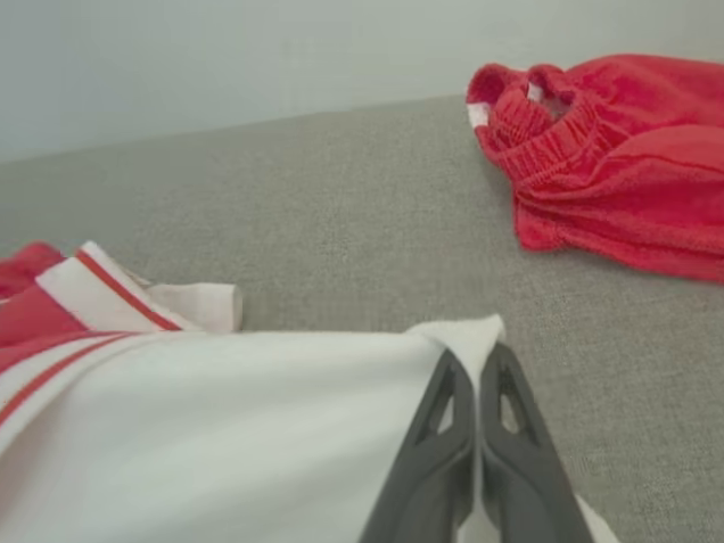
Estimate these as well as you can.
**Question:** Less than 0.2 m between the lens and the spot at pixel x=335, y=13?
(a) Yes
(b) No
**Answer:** (b) No

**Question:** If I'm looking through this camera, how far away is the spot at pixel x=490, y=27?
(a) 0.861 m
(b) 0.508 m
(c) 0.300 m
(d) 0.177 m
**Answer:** (b) 0.508 m

